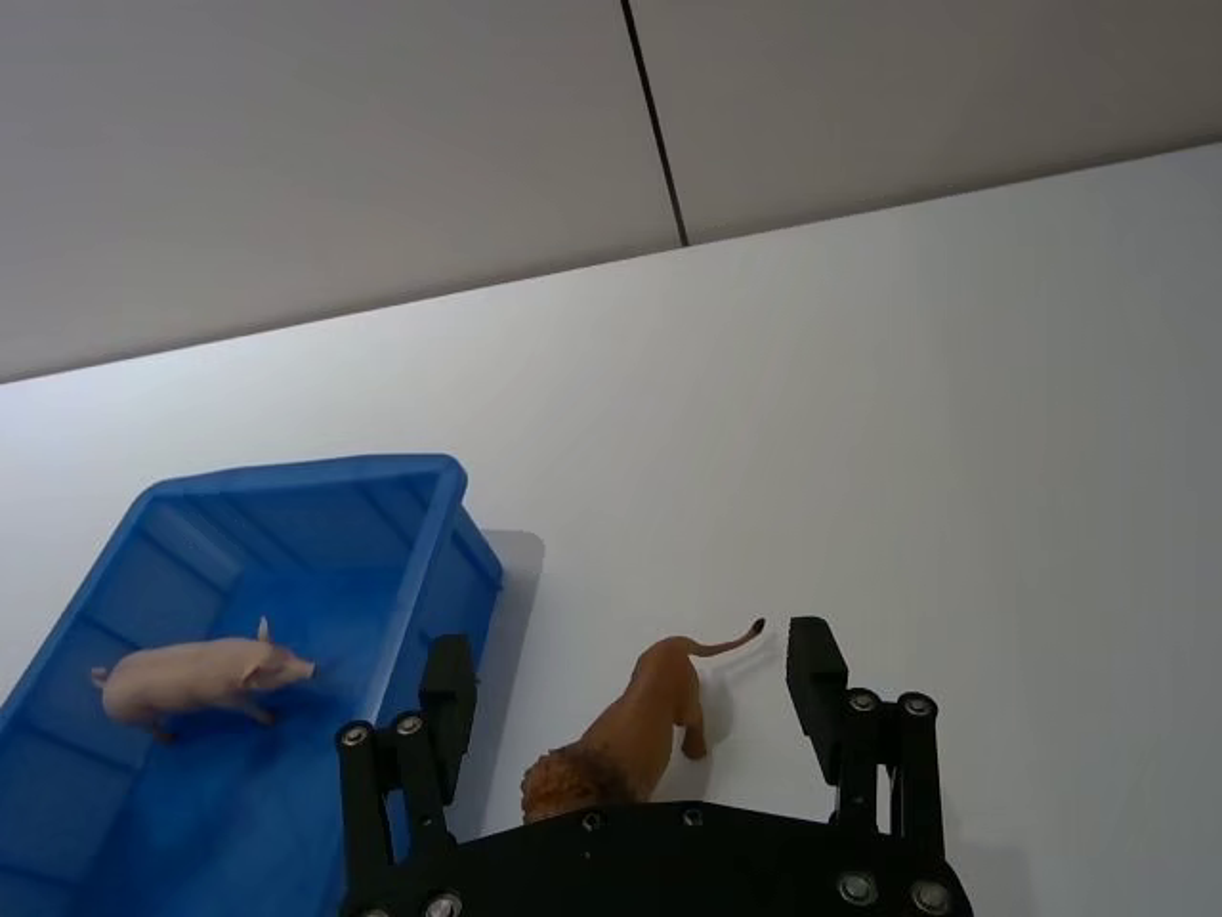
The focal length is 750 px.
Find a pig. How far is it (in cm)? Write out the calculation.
Position in the image: (159, 682)
Edges: (107, 713), (304, 661)
Size in pixels = sqrt((304 - 107)^2 + (713 - 661)^2) = 204 px
Real size ≈ 8.6 cm
Distance = focal length * real size / size in pixels = 750 * 8.6 / 204 = 31.6 cm
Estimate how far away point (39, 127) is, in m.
0.473
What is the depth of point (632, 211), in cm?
48.0
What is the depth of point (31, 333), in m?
0.610
